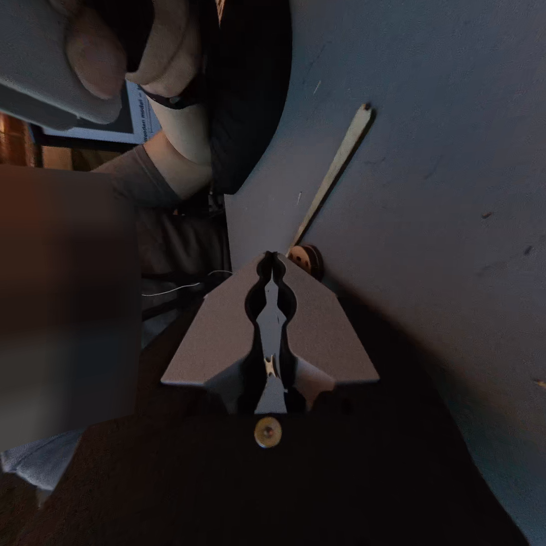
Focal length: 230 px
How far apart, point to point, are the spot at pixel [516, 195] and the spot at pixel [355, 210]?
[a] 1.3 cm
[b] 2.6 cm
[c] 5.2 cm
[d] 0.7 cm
c
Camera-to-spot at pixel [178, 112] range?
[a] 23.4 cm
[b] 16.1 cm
a
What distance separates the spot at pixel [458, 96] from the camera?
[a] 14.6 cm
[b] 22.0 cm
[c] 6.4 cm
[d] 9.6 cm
c
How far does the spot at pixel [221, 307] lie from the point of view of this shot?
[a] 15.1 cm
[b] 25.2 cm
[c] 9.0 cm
c
